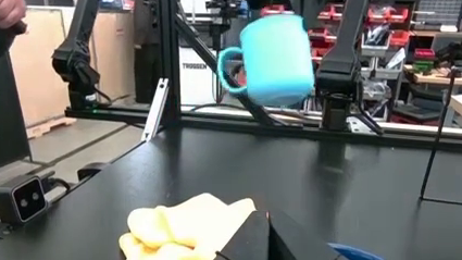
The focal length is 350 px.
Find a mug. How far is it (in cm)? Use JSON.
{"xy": [276, 49], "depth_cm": 41.8}
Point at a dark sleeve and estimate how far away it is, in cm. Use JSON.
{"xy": [140, 10], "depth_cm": 328.3}
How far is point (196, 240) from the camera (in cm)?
31.2
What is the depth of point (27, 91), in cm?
322.1
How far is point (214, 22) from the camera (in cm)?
343.1
